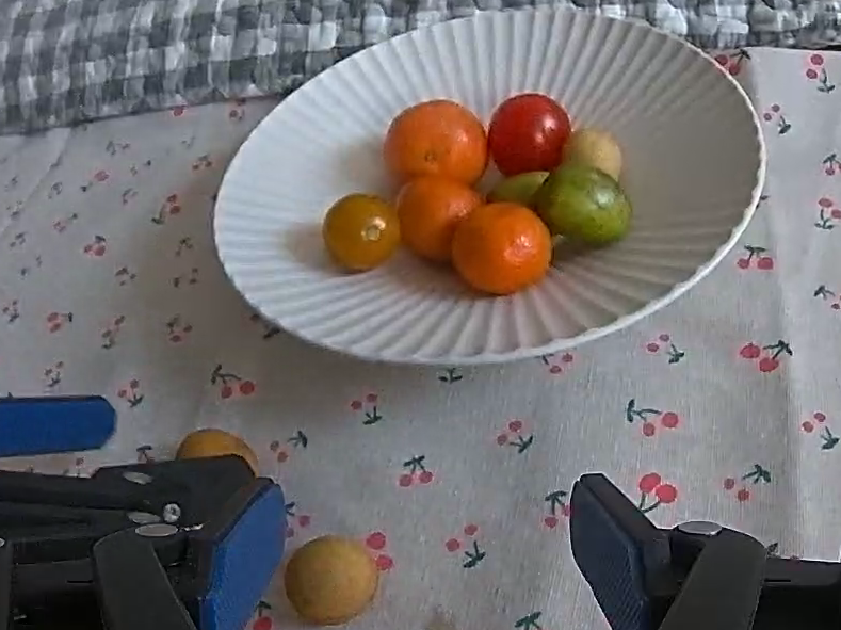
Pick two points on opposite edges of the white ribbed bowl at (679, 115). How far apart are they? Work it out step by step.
True size ≈ 21.0 cm
Edges: (217, 251), (759, 127)
Apparent size = √((759 − 217)² + (251 − 127)²) = 556 px
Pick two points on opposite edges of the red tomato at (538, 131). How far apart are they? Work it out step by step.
True size ≈ 3.4 cm
Edges: (488, 139), (570, 127)
Apparent size = √((570 − 488)² + (139 − 127)²) = 83 px
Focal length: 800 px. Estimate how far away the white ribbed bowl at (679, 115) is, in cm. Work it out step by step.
Depth = focal length × true size ÷ apparent size = 800 × 21.0 ÷ 556 = 30.2 cm
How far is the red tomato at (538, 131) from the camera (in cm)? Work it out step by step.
Depth = focal length × true size ÷ apparent size = 800 × 3.4 ÷ 83 = 32.8 cm
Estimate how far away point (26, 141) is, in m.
0.477
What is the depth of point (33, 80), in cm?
47.1
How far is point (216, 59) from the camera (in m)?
0.432
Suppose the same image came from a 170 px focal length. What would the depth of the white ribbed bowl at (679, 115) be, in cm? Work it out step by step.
Depth = focal length × true size ÷ apparent size = 170 × 21.0 ÷ 556 = 6.4 cm
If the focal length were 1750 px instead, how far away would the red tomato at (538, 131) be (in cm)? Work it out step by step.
Depth = focal length × true size ÷ apparent size = 1750 × 3.4 ÷ 83 = 71.7 cm
